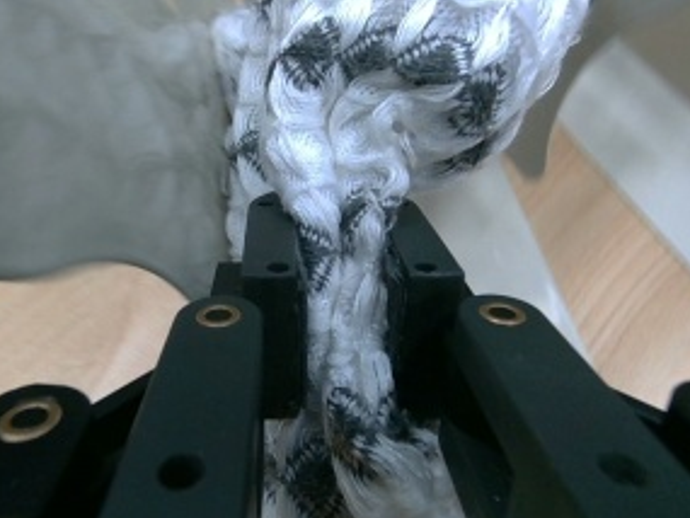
more distant of point (468, 436) / point (575, 318):
point (575, 318)
point (468, 436) → point (575, 318) length (cm):
9.0
point (352, 226) distance to camera (cm):
9.5
point (328, 81) depth value (cm):
9.4
point (630, 131) to point (383, 432) depth separation (cm):
10.7
